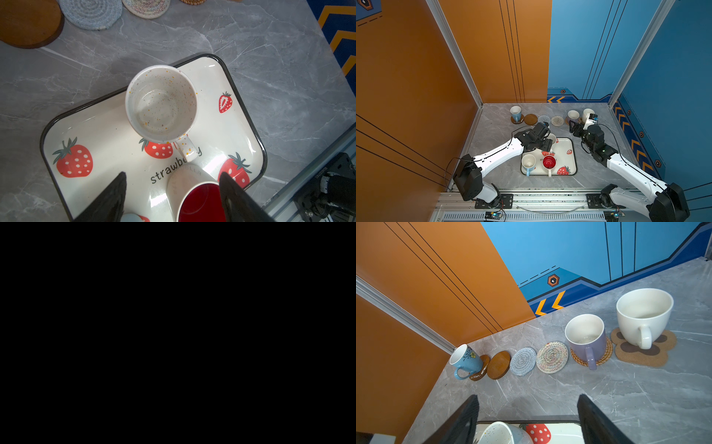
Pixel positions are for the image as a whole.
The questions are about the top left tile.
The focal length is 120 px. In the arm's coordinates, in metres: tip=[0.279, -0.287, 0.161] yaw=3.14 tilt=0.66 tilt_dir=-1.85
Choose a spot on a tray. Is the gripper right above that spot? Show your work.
Tray: at (96, 124)
Going straight down, the gripper lands at: (156, 151)
Gap right in the picture ≈ -0.104 m
Gap up in the picture ≈ 0.045 m
Picture right, in the arm's axes = (cos(yaw), sin(yaw)) = (cos(3.14), sin(3.14)) = (-1.000, 0.002)
Picture up, in the arm's axes = (-sin(yaw), cos(yaw)) = (-0.002, -1.000)
Move = gap right * picture right + gap up * picture up = -0.104 * (-1.000, 0.002) + 0.045 * (-0.002, -1.000) = (0.104, -0.045) m
New position = tip + move = (0.279, -0.287) + (0.104, -0.045) = (0.383, -0.332) m
Distance to move = sqrt(0.104^2 + (-0.045)^2) = 0.113 m
Lined up (within 0.02 m)? 0.113 >= 0.02, so no
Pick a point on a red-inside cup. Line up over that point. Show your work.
Red-inside cup: at (200, 201)
Going straight down, the gripper lands at: (156, 151)
Gap right in the picture ≈ 0.081 m
Gap up in the picture ≈ -0.087 m
Picture right, in the arm's axes = (cos(yaw), sin(yaw)) = (cos(3.14), sin(3.14)) = (-1.000, 0.002)
Picture up, in the arm's axes = (-sin(yaw), cos(yaw)) = (-0.002, -1.000)
Move = gap right * picture right + gap up * picture up = 0.081 * (-1.000, 0.002) + (-0.087) * (-0.002, -1.000) = (-0.081, 0.087) m
New position = tip + move = (0.279, -0.287) + (-0.081, 0.087) = (0.198, -0.200) m
Distance to move = sqrt((-0.081)^2 + 0.087^2) = 0.119 m
Lined up to begin with (within 0.02 m)? 0.119 >= 0.02, so no
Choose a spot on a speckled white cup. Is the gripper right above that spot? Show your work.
Speckled white cup: at (162, 101)
Going straight down, the gripper lands at: (156, 151)
Gap right in the picture ≈ 0.009 m
Gap up in the picture ≈ 0.086 m
Picture right, in the arm's axes = (cos(yaw), sin(yaw)) = (cos(3.14), sin(3.14)) = (-1.000, 0.002)
Picture up, in the arm's axes = (-sin(yaw), cos(yaw)) = (-0.002, -1.000)
Move = gap right * picture right + gap up * picture up = 0.009 * (-1.000, 0.002) + 0.086 * (-0.002, -1.000) = (-0.009, -0.086) m
New position = tip + move = (0.279, -0.287) + (-0.009, -0.086) = (0.270, -0.373) m
Distance to move = sqrt((-0.009)^2 + (-0.086)^2) = 0.086 m
Lined up (within 0.02 m)? 0.086 >= 0.02, so no
